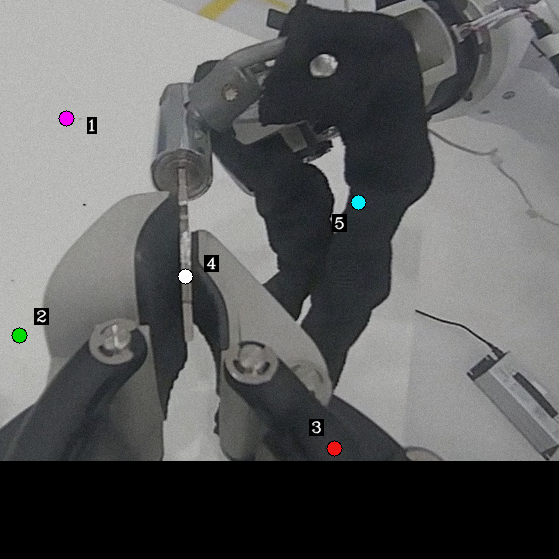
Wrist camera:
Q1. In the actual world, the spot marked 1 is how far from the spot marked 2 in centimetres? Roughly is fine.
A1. 25cm

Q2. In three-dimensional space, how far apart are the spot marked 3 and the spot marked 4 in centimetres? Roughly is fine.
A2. 6cm

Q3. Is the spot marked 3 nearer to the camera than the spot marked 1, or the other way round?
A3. the spot marked 3

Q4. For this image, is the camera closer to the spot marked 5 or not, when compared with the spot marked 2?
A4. yes

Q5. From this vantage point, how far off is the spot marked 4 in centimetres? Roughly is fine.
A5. 12cm

